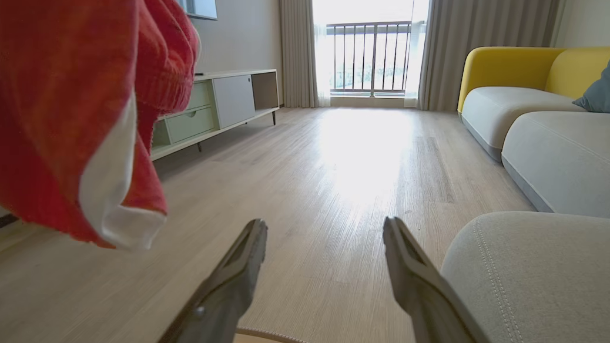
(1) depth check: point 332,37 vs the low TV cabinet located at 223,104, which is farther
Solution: point 332,37
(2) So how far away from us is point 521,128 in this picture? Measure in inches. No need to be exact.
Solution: 52 in
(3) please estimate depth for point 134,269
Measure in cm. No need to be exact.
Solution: 95 cm
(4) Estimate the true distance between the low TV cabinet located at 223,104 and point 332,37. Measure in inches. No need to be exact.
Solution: 93 in
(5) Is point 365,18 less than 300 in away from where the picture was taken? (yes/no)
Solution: yes
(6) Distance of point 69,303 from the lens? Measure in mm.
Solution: 830 mm
